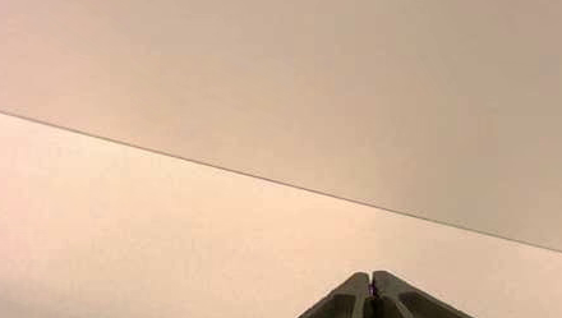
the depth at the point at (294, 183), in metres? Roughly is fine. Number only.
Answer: 0.75
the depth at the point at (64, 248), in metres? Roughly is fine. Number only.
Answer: 0.64
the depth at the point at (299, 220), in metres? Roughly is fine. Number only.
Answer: 0.68
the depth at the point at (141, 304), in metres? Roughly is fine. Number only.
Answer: 0.58
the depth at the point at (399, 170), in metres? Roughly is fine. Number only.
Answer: 0.68
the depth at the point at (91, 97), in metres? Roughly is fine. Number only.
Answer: 0.79
